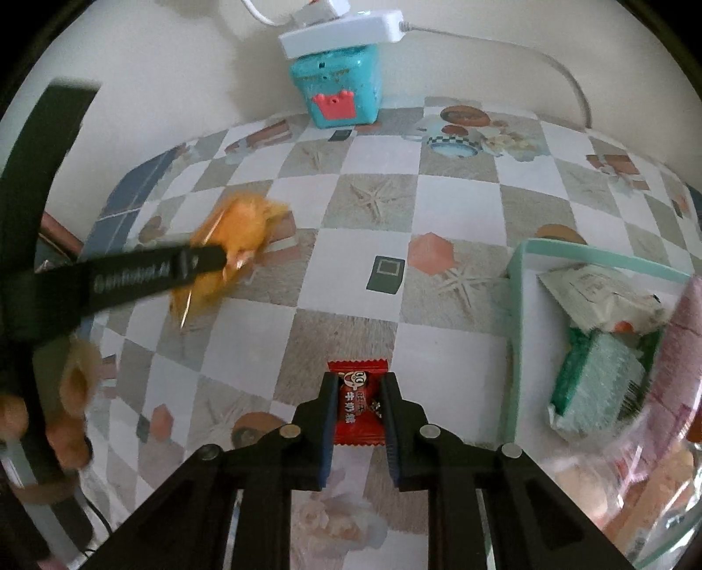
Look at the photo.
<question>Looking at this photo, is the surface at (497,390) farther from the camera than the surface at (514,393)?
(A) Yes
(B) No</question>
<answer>A</answer>
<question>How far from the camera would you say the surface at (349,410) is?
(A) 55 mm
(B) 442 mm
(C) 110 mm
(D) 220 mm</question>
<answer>C</answer>
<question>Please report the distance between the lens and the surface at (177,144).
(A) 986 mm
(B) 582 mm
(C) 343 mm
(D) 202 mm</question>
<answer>C</answer>
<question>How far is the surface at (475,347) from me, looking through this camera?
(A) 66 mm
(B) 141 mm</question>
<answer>B</answer>
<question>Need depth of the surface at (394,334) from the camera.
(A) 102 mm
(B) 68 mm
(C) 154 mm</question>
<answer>C</answer>
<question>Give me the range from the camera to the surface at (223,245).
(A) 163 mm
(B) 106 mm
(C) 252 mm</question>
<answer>A</answer>
